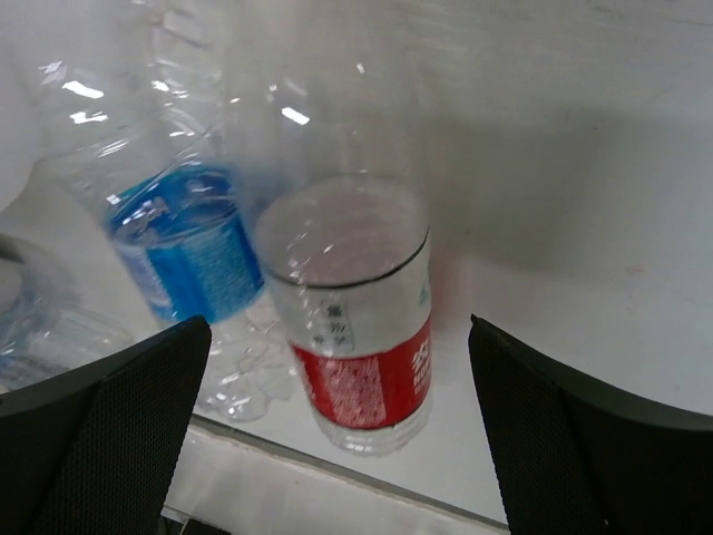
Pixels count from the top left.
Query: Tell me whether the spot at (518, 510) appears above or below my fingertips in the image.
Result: In the image, the spot at (518, 510) is below the fingertips.
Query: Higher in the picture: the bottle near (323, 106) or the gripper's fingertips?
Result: The bottle near (323, 106) is higher in the picture.
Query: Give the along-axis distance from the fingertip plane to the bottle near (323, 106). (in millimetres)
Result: Ignoring sideways offset, the bottle near (323, 106) is ahead of the fingertips along the gripper's pointing direction by 66 millimetres.
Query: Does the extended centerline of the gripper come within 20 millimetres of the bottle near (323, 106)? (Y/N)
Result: N.
